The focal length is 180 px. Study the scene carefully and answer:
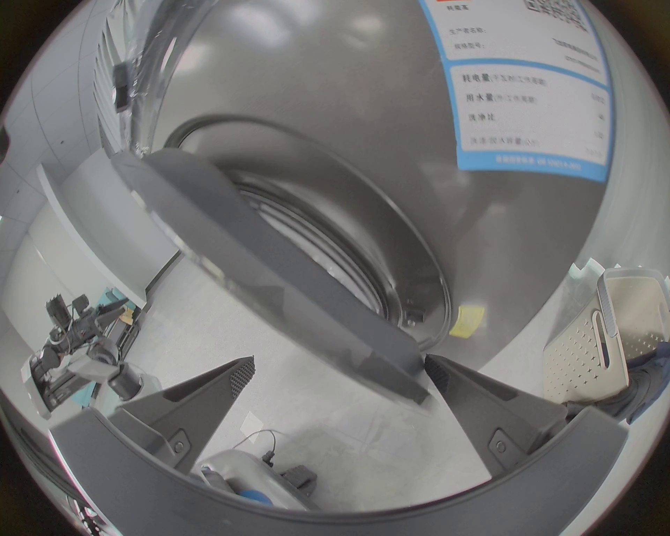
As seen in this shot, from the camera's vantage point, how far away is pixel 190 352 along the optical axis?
3.033ft

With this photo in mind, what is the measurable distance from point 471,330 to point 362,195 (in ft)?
0.431

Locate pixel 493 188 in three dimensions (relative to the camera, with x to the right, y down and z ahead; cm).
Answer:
(5.6, -2.8, 4.9)

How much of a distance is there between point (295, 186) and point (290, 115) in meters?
0.042

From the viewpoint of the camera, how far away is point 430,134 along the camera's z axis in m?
0.047

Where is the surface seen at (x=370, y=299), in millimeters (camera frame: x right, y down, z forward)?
(32, 28, 161)

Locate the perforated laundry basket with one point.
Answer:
(593, 341)

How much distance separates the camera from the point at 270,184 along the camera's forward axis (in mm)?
108

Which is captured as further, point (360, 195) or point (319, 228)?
point (319, 228)

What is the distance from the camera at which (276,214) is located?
13.1 centimetres

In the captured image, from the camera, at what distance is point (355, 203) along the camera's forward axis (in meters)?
0.088

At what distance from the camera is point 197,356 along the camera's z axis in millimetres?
879

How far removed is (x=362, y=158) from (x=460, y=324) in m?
0.134

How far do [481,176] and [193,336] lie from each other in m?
1.525

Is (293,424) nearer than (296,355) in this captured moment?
Yes

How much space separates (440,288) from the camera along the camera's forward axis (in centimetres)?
10.4

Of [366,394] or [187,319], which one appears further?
[187,319]

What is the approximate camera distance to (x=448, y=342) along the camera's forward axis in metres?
0.152
